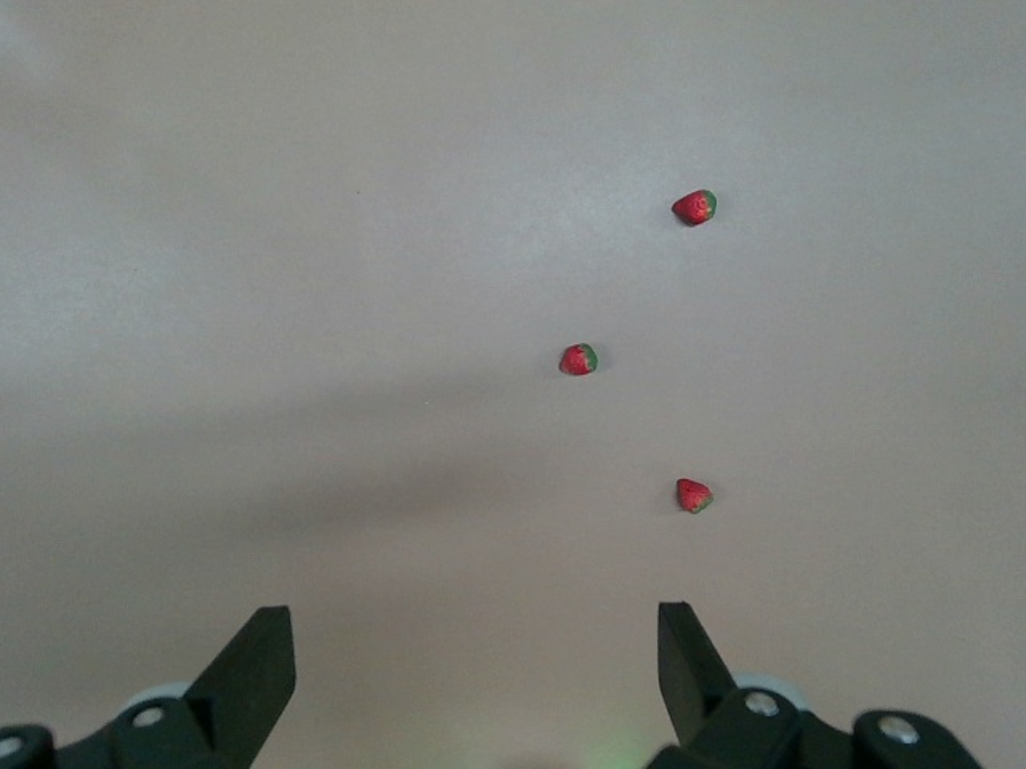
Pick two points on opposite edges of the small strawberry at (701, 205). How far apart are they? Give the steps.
Actual size ≈ 3.8 cm
Endpoints: (678, 217), (715, 198)
Size in the image = sqrt((715 - 678)^2 + (217 - 198)^2) = 42 px
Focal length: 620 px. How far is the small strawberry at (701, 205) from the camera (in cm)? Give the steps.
Depth = focal length * actual size / size in the image = 620 * 3.8 / 42 = 56.1 cm
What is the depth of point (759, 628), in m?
0.680
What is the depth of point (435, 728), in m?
0.705
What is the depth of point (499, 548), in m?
0.667
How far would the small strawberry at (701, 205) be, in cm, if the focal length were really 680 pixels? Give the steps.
Depth = focal length * actual size / size in the image = 680 * 3.8 / 42 = 61.5 cm
